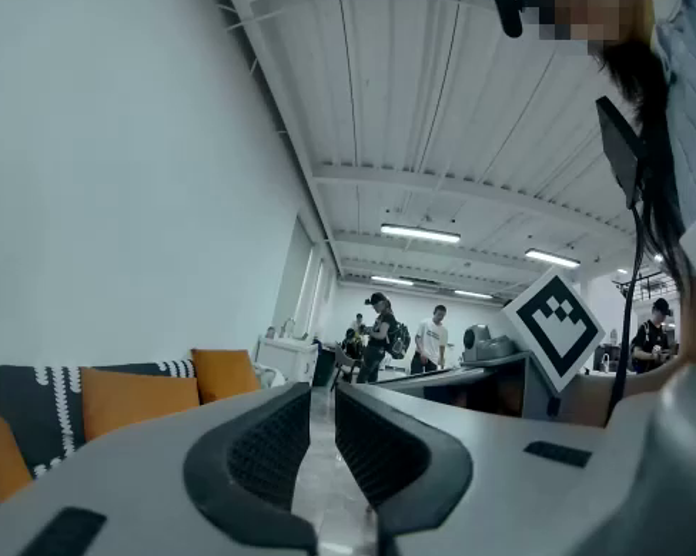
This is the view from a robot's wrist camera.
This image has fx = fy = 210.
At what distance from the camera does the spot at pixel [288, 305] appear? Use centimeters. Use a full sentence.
In this image, the depth of the spot at pixel [288, 305] is roughly 328.3 cm.

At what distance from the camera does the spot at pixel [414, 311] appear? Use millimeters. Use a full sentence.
The camera sees the spot at pixel [414, 311] at a depth of 4831 mm.

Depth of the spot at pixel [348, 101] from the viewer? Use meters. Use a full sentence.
The distance between the lens and the spot at pixel [348, 101] is 1.590 m.

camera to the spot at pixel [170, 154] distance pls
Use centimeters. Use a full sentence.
The camera is separated from the spot at pixel [170, 154] by 75.8 cm.

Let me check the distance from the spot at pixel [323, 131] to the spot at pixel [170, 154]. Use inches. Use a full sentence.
Measured in 3D, the distance from the spot at pixel [323, 131] to the spot at pixel [170, 154] is 63.6 in.

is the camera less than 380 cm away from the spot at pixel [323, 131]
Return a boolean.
true

